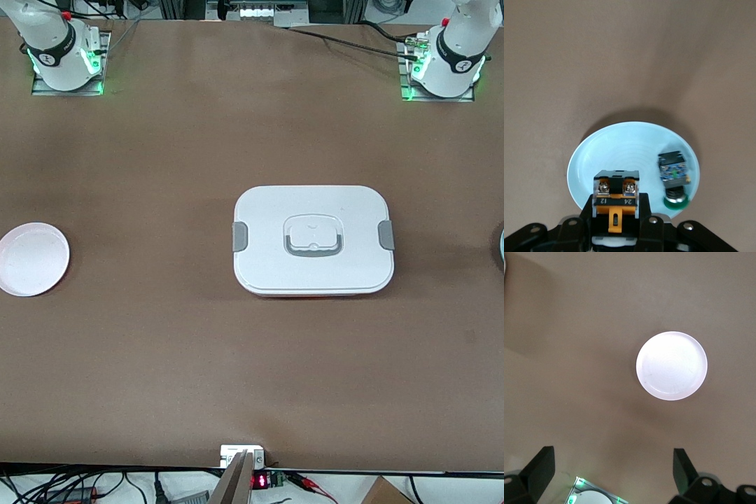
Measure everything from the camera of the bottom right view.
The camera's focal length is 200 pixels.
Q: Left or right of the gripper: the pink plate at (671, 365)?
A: right
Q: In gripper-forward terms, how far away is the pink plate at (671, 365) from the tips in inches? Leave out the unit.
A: 15.5
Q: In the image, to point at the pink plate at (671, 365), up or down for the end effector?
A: up
